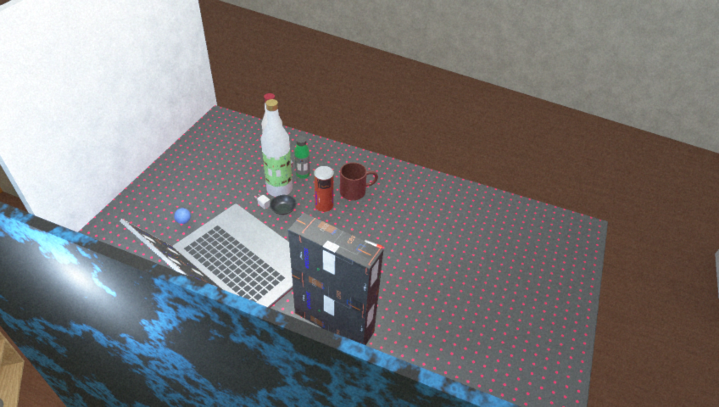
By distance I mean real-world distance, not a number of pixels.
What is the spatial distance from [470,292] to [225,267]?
620 millimetres

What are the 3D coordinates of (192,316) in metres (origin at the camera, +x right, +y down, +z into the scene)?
(-0.255, 0.173, 0.812)

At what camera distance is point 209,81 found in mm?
1779

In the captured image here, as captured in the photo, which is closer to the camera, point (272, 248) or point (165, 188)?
point (272, 248)

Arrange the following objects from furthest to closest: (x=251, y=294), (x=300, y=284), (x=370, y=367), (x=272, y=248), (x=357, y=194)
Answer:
(x=357, y=194), (x=272, y=248), (x=251, y=294), (x=300, y=284), (x=370, y=367)

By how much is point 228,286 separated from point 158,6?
788 millimetres

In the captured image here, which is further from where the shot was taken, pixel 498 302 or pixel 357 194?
pixel 357 194

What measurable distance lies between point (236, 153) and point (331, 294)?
727 mm

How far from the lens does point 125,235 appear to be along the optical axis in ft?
4.65

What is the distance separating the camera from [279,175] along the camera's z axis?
4.867 feet

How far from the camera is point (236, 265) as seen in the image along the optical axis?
4.418 feet

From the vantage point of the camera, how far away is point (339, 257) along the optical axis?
1020 mm

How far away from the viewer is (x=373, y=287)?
1.07 metres

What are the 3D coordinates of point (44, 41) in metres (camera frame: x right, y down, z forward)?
(-0.685, -0.351, 1.154)

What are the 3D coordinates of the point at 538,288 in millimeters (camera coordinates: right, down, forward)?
(456, 217, 1349)

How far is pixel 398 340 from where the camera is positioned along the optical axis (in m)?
1.23

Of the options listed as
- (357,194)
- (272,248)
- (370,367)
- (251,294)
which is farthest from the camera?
(357,194)

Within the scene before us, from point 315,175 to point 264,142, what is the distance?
16.4 centimetres

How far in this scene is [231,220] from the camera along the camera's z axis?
1454mm

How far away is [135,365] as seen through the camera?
1086mm

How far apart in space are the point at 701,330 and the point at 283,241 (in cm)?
201.2

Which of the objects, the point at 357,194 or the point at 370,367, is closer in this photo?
the point at 370,367

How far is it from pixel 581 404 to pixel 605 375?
1204mm
